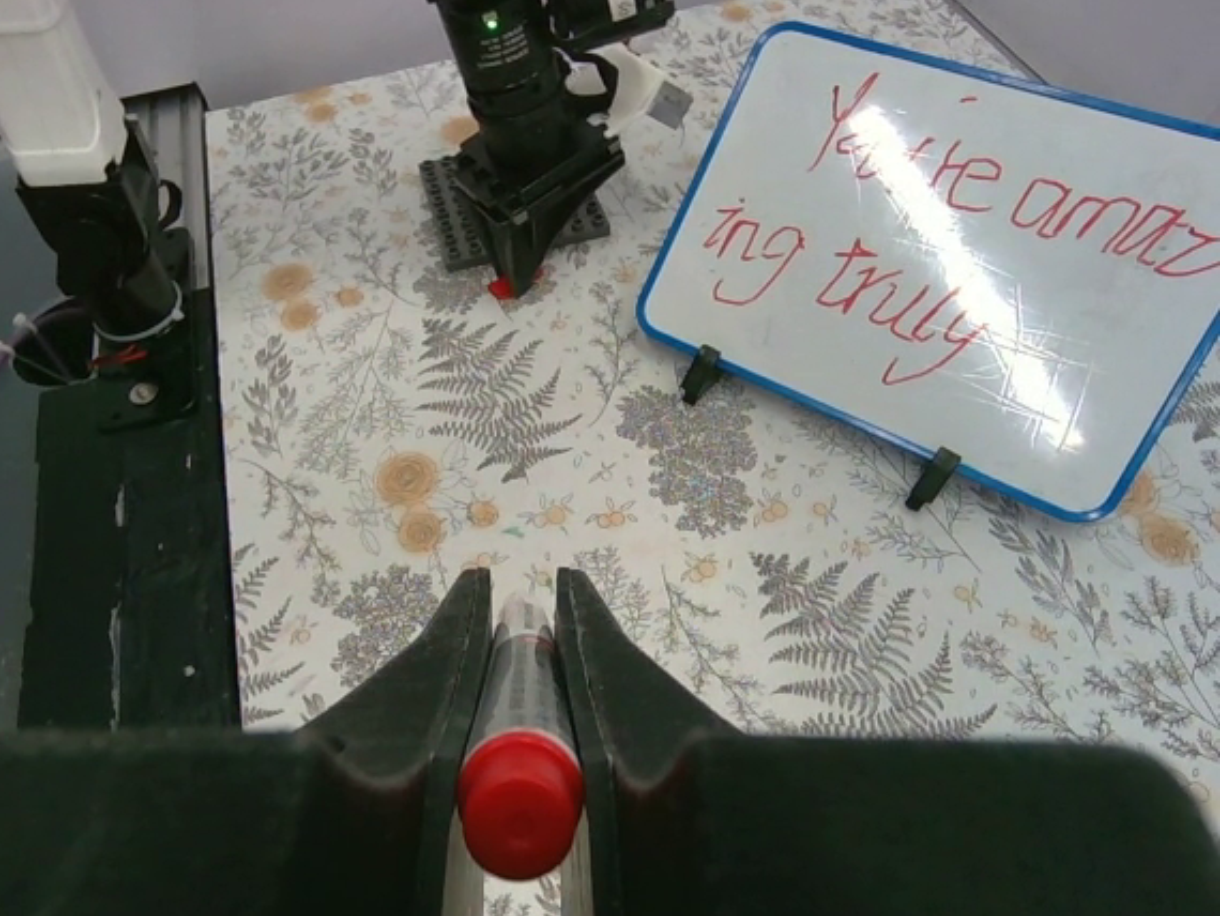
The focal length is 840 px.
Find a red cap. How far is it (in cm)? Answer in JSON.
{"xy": [519, 782], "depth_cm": 6.8}
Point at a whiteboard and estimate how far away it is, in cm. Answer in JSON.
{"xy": [959, 257], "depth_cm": 47.7}
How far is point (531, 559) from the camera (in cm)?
49.4
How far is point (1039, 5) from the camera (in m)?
0.724
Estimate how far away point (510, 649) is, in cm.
11.7
